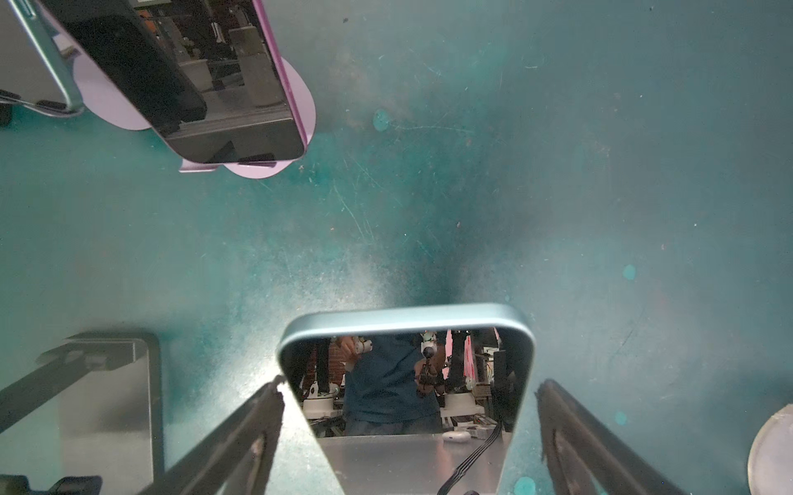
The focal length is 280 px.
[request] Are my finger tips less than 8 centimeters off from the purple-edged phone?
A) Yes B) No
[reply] B
